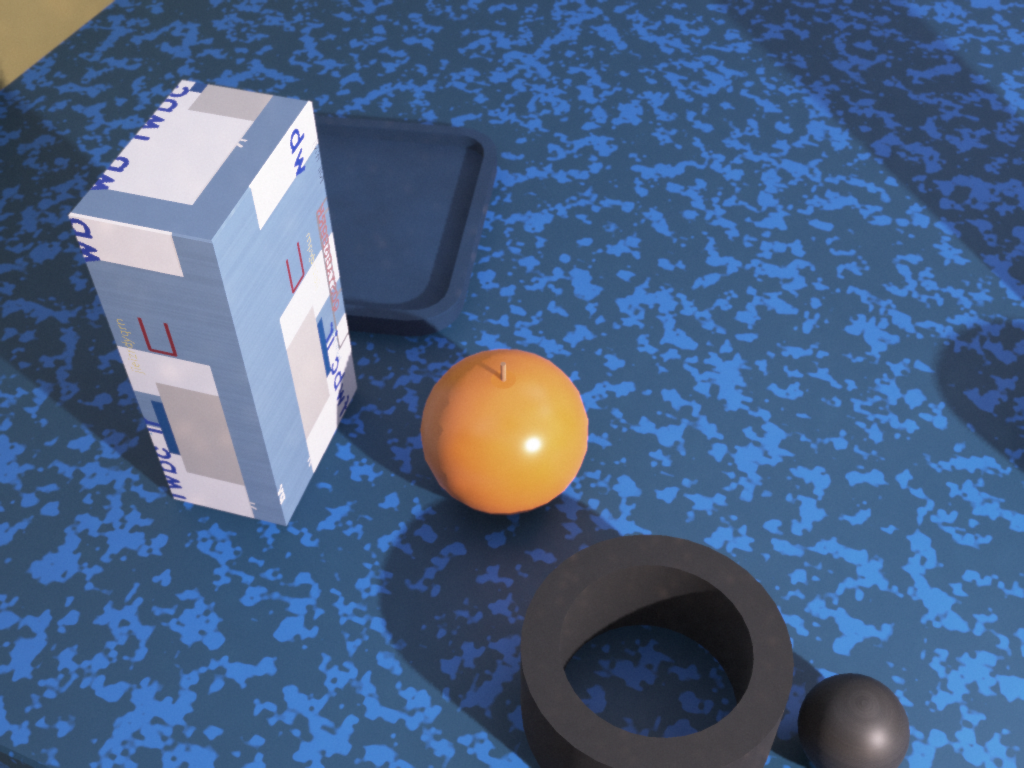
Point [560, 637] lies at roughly 18 inches from the camera.
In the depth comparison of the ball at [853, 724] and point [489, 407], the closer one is the ball at [853, 724].
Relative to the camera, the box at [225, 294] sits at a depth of 18 inches.
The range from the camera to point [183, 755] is 19 inches.
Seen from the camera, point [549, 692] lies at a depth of 18 inches.
